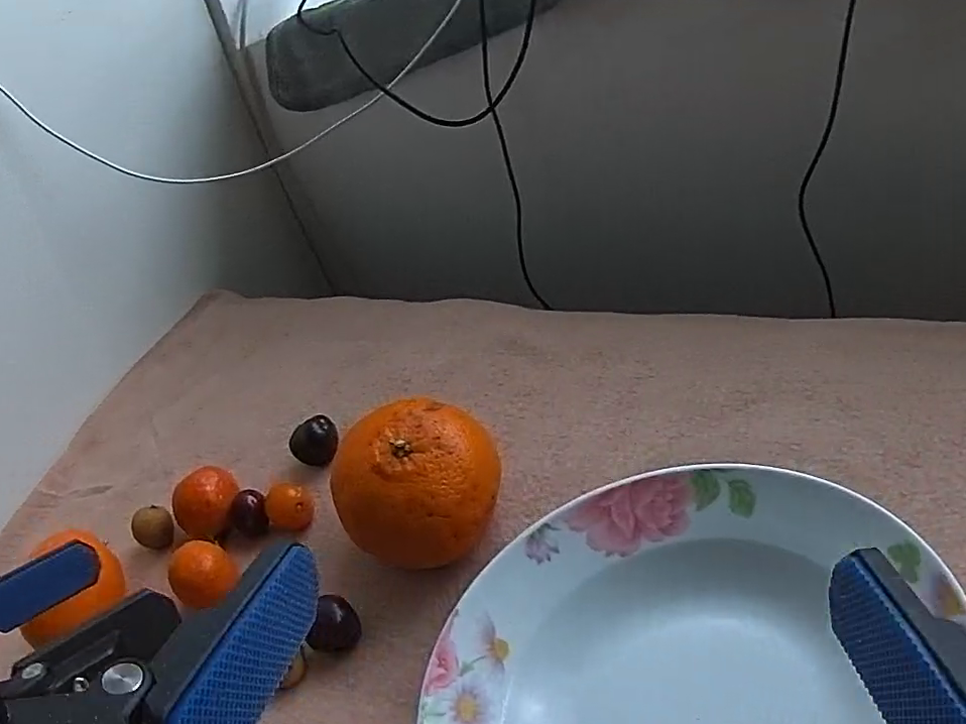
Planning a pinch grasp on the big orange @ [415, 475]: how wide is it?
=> Roughly 2.7in.
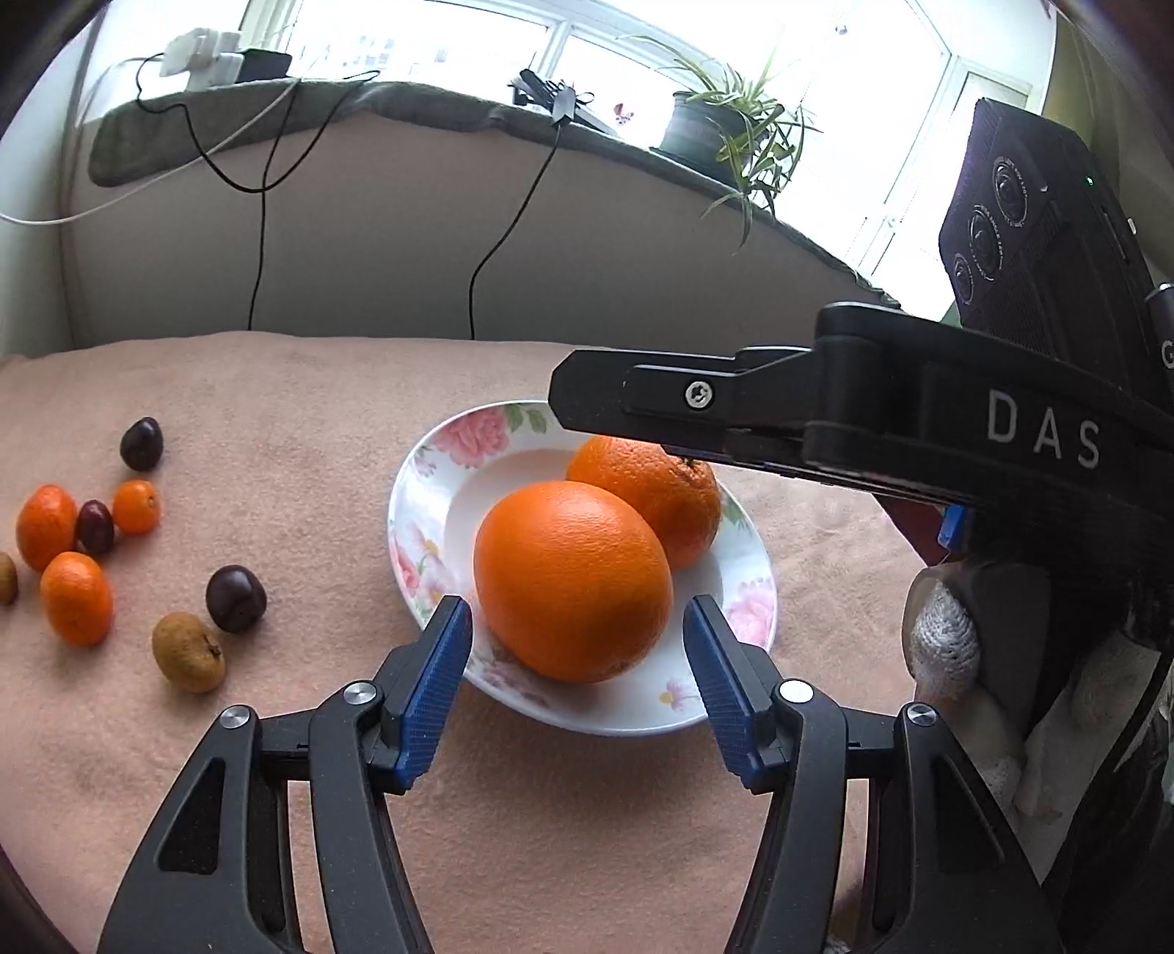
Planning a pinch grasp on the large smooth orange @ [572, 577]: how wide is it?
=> Roughly 2.5in.
